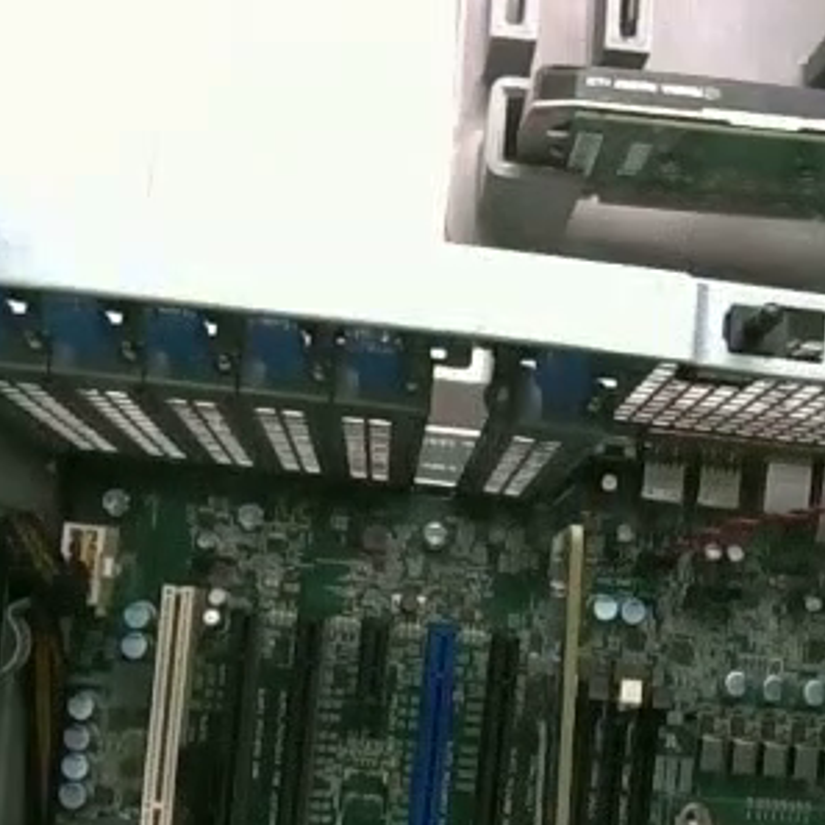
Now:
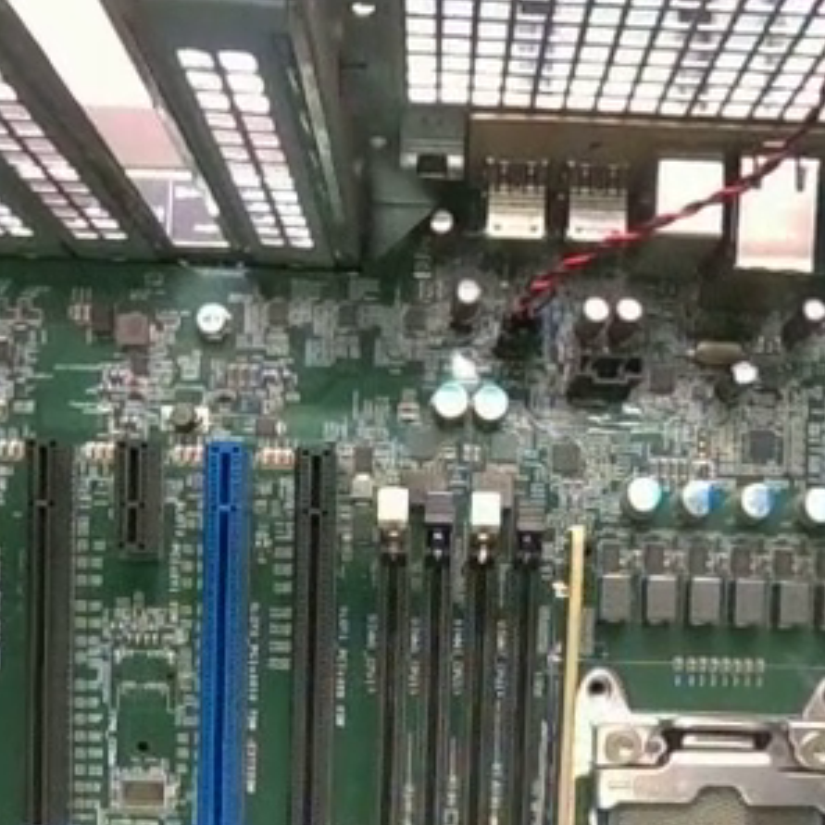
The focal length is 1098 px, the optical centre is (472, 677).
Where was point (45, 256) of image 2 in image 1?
[316, 480]
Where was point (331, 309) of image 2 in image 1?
[519, 532]
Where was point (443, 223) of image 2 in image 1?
[610, 484]
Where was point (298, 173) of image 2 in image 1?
[542, 473]
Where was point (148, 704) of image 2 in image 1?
[366, 810]
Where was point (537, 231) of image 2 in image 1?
[677, 497]
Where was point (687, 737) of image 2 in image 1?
out of view
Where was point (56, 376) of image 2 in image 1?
[317, 566]
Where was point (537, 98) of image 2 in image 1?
[698, 424]
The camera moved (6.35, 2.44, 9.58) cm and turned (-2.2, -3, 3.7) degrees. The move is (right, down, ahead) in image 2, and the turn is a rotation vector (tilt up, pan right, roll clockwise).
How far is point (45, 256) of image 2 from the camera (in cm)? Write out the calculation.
In image 1: (316, 480)
Lens distortion: small
With the camera's turn undone = (316, 480) rotated by (2.2, 3, -3.7) degrees = (360, 446)
Shift in x = 360 − 45 = 315 px
Pixels from centre = 360 − 472 = -112 px
Depth = (focal length × move right − pixels from centre × move ahead) / shift = (1098 × 6.35 − (-112) × 9.58) / 315 = (6972.3 − (-1072.96)) / 315 = 8045.26 / 315 = 25.5 cm
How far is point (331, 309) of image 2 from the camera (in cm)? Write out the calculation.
In image 1: (519, 532)
Lens distortion: small
With the camera's turn undone = (519, 532) rotated by (2.2, 3, -3.7) degrees = (566, 484)
Shift in x = 566 − 331 = 235 px
Pixels from centre = 566 − 472 = 94 px
Depth = (focal length × move right − pixels from centre × move ahead) / shift = (1098 × 6.35 − 94 × 9.58) / 235 = (6972.3 − 900.52) / 235 = 6071.78 / 235 = 25.8 cm
